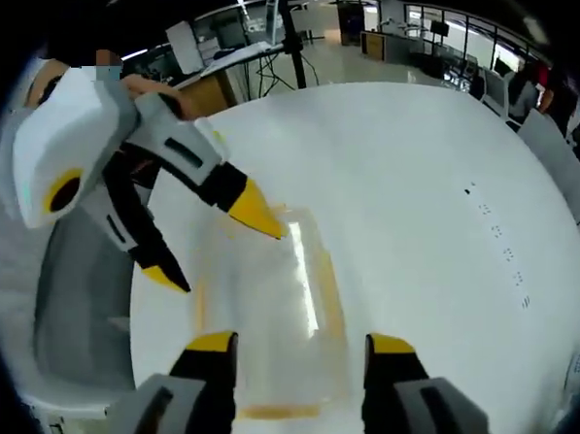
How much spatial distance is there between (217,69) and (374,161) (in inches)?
21.58

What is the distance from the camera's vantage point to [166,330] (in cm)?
20.6

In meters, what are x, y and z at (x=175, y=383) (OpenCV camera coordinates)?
(-0.039, 0.053, 0.042)

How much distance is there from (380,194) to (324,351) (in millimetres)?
215

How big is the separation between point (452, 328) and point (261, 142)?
43.4 cm

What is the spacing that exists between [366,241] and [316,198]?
9.2 cm

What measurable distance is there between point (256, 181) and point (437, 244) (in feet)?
0.922

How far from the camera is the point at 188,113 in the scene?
0.100 metres

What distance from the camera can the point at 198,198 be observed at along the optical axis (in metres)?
0.329

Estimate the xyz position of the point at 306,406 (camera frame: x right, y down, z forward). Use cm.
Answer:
(1.5, 18.9, 13.8)

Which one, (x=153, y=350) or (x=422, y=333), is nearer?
(x=422, y=333)

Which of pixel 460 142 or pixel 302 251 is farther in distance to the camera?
pixel 460 142

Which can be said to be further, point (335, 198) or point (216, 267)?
point (335, 198)

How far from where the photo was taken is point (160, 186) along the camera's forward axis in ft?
1.260

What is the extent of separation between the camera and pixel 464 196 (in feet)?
0.787

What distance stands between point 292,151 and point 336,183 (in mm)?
109

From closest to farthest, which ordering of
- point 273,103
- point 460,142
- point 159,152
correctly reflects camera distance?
point 159,152 < point 460,142 < point 273,103

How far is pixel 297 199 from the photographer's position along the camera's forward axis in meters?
0.285

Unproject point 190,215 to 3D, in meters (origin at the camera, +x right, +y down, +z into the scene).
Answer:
(-0.164, -0.006, 0.311)

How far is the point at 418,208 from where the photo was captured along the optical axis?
24.5 cm

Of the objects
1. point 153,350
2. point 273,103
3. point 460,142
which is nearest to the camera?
point 153,350

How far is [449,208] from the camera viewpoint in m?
0.235

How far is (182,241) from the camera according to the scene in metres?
0.284
